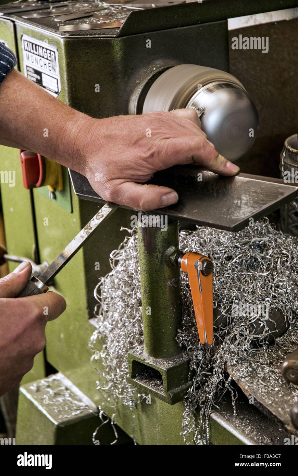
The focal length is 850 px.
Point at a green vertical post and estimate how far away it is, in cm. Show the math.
Position in the image: (160, 290)
Edges: (156, 227), (162, 357)
Size in the image = sqrt((162 - 156)^2 + (357 - 227)^2) = 130 px
True size ≈ 13.3 cm
Distance from the camera = focal length * true size / size in the image = 850 * 13.3 / 130 = 87.0 cm
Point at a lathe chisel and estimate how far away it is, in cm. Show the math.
Position in the image: (67, 253)
Edges: (22, 297), (113, 203)
Size in the image = sqrt((113 - 22)^2 + (297 - 203)^2) = 131 px
True size ≈ 13.3 cm
Distance from the camera = focal length * true size / size in the image = 850 * 13.3 / 131 = 86.3 cm
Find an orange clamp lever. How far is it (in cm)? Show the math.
Position in the image: (201, 293)
Edges: (195, 253), (208, 345)
Size in the image = sqrt((208 - 195)^2 + (345 - 253)^2) = 93 px
True size ≈ 9.1 cm
Distance from the camera = focal length * true size / size in the image = 850 * 9.1 / 93 = 83.2 cm
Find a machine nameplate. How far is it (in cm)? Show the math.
Position in the image: (41, 64)
Edges: (25, 35), (57, 96)
Size in the image = sqrt((57 - 25)^2 + (96 - 35)^2) = 69 px
True size ≈ 8.2 cm
Distance from the camera = focal length * true size / size in the image = 850 * 8.2 / 69 = 101.0 cm
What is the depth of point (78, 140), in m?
0.882
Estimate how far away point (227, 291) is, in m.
0.885
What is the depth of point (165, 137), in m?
0.823
